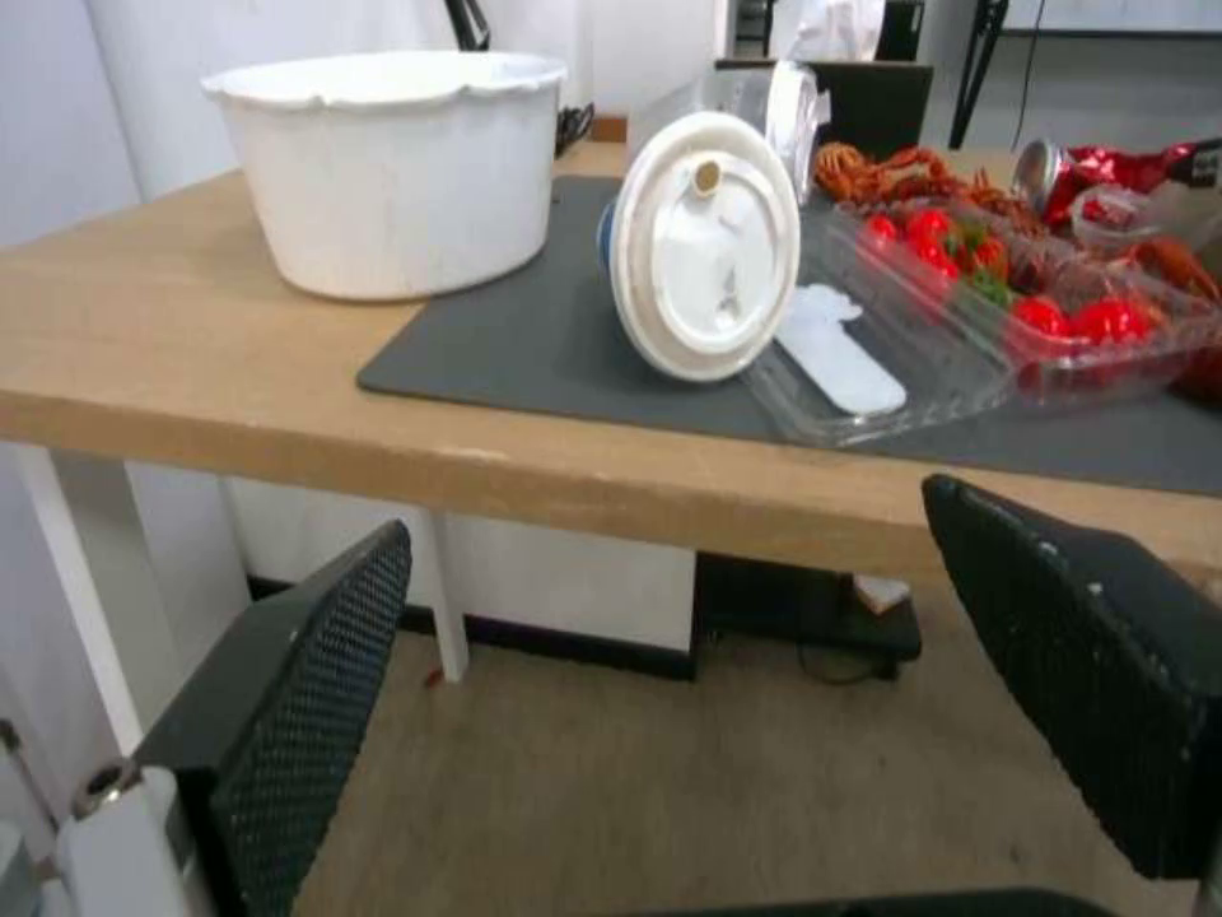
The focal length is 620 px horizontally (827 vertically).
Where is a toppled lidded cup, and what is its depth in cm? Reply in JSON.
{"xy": [700, 248], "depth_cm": 26.8}
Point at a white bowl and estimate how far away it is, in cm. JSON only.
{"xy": [388, 166], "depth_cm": 33.6}
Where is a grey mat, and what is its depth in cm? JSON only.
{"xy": [509, 344], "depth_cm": 33.5}
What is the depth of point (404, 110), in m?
0.32
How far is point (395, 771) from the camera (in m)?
1.01
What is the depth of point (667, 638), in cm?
111.7
